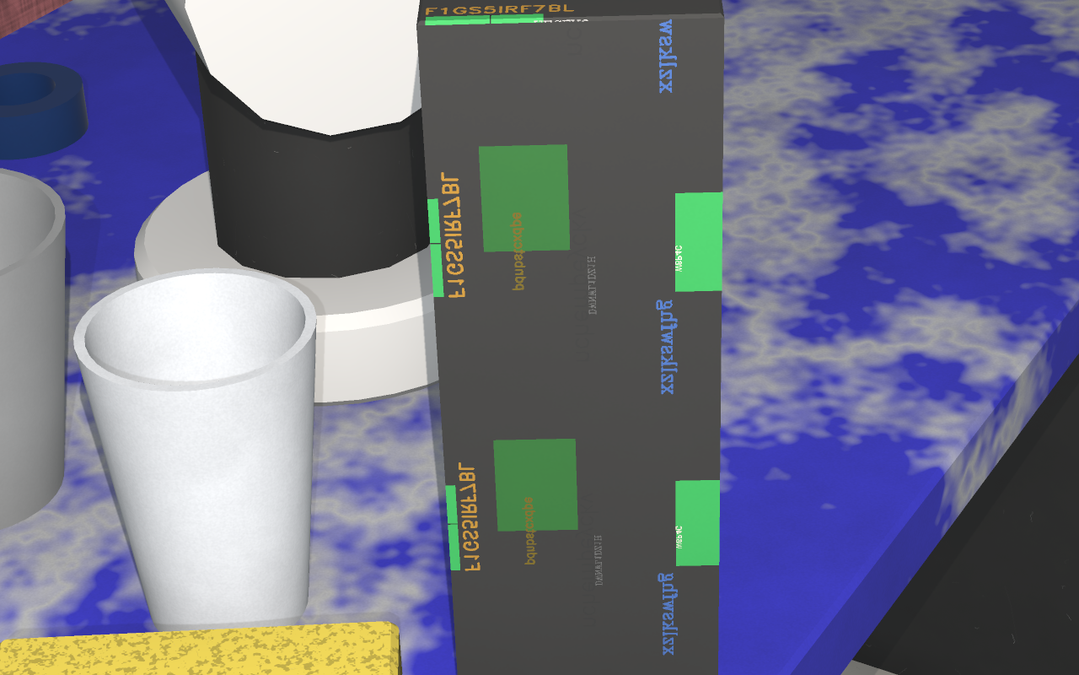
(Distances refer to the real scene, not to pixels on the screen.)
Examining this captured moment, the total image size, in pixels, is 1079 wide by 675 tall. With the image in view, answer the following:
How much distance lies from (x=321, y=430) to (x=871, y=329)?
195mm

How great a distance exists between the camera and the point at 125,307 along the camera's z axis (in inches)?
26.06

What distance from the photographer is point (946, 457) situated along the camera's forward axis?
745 mm

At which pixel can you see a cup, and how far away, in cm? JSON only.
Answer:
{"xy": [208, 443], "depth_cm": 62.6}

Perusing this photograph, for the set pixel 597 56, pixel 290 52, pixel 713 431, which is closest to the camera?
pixel 597 56

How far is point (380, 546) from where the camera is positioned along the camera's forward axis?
2.340 ft

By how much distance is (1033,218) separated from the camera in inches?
34.65

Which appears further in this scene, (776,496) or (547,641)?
(776,496)

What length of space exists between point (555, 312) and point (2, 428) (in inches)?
8.35

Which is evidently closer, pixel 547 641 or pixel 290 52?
pixel 547 641

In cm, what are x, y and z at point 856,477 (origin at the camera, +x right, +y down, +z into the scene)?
(10.0, 4.4, 73.7)

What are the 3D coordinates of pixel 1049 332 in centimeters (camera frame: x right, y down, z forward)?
(17.7, -0.2, 81.1)

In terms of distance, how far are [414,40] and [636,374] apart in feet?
0.626

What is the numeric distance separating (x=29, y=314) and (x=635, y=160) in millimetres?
224

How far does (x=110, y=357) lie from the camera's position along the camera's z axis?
659 millimetres

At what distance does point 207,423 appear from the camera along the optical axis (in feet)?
2.041

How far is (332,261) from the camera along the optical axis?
2.568ft

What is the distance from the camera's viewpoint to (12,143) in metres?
0.947
